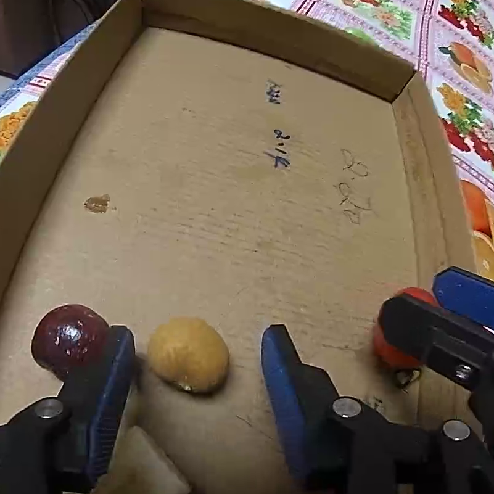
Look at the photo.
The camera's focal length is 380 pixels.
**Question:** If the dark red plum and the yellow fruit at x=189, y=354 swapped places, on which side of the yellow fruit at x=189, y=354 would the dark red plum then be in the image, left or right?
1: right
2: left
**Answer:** 1

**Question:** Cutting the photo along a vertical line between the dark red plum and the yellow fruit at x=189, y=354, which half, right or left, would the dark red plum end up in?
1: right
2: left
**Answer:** 2

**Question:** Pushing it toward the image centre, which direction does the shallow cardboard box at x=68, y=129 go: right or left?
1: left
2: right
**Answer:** 2

